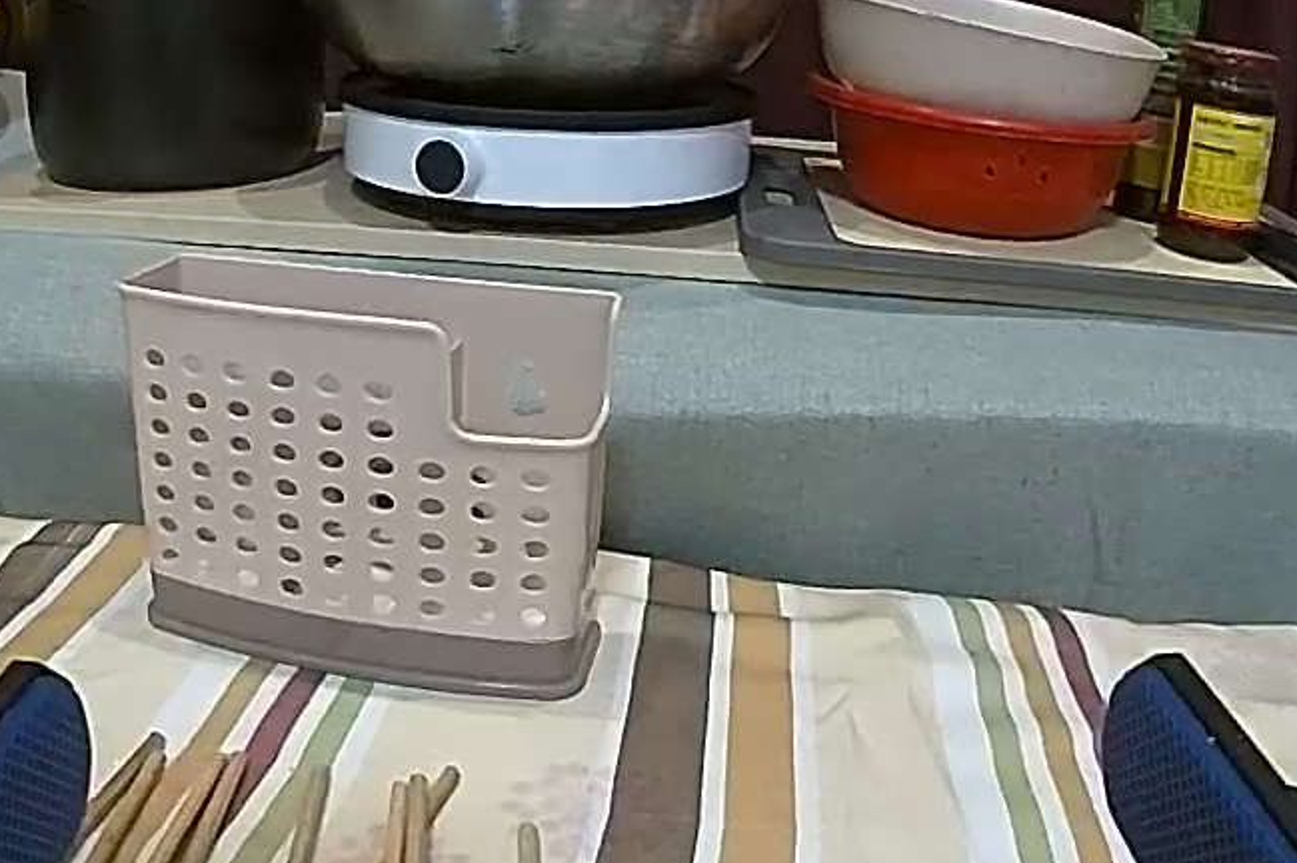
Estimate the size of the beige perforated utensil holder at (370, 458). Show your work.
Real size ≈ 16.0 cm
Opposite edges: (338, 672), (377, 272)
Apparent size = sqrt((377 - 338)^2 + (672 - 272)^2) = 402 px
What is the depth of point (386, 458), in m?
0.439
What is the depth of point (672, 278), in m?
0.660
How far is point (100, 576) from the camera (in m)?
0.518
